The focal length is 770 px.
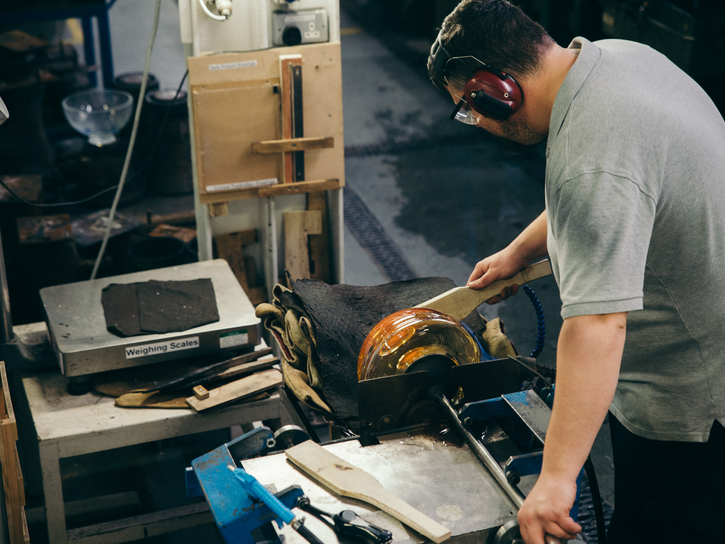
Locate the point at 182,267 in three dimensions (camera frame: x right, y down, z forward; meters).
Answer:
(-0.62, -0.01, 2.66)

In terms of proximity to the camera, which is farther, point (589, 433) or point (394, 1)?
point (394, 1)

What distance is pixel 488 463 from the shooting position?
1.40m

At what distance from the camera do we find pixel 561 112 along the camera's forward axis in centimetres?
127

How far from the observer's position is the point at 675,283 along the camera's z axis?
134 cm

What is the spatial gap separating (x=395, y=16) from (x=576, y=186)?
7674 mm

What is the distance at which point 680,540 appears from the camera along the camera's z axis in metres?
1.57

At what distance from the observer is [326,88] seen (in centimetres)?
273

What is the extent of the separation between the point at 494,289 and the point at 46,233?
2.11 meters

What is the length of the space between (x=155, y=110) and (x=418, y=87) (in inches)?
121

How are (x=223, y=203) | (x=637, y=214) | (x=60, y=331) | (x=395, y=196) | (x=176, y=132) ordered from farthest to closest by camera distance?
(x=395, y=196) → (x=176, y=132) → (x=223, y=203) → (x=60, y=331) → (x=637, y=214)

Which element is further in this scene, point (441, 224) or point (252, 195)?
point (441, 224)

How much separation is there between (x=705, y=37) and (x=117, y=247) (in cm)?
320

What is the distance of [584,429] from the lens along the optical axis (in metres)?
1.20

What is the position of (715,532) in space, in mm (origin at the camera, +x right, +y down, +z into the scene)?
(716, 530, 1547)

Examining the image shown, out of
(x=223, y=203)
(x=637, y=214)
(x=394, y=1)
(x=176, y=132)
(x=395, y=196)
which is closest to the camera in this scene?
(x=637, y=214)

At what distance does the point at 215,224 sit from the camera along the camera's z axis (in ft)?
9.75

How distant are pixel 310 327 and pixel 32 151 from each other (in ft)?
11.5

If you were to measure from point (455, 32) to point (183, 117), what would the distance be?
3.03 metres

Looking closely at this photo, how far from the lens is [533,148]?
1.53m

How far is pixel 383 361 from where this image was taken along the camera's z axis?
161 centimetres

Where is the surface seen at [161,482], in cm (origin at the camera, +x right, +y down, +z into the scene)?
(-70, 74, 271)

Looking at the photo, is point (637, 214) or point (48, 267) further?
point (48, 267)
